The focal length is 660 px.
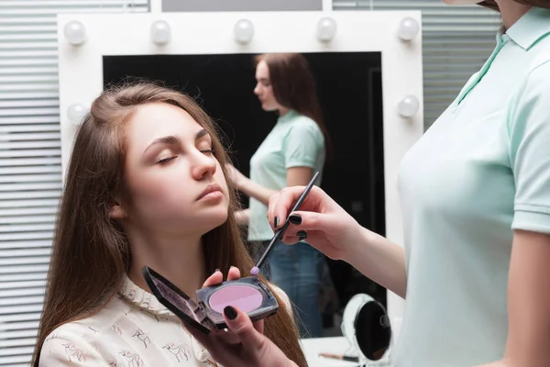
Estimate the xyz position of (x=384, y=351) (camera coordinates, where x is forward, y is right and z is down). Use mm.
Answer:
(1768, 291, 447)

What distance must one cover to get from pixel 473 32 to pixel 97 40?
1.33 metres

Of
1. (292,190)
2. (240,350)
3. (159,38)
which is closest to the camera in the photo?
(240,350)

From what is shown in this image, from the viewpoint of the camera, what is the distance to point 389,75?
7.23ft

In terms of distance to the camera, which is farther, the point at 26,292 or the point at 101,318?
the point at 26,292

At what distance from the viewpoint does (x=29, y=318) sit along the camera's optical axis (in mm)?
2213

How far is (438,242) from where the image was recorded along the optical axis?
75 centimetres

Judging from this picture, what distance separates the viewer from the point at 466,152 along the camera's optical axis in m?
0.72

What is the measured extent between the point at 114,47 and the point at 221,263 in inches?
43.8

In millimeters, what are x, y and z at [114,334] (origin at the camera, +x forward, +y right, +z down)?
(1060, -256, 240)

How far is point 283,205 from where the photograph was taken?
966mm

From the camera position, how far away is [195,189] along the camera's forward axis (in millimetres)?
1103

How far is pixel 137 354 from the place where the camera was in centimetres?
105

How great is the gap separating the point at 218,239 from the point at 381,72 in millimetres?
1170

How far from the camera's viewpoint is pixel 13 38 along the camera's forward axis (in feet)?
7.28

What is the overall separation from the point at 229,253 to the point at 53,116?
1.23m

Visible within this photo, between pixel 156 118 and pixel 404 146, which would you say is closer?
pixel 156 118

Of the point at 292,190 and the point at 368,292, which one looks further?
the point at 368,292

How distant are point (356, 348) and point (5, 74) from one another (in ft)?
4.71

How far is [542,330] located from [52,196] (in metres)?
1.89

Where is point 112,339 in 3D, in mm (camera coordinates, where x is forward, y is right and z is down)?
(1051, -257, 246)

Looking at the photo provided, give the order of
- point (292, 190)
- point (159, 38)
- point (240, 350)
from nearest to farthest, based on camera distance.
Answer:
point (240, 350)
point (292, 190)
point (159, 38)

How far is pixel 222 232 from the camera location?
4.06ft
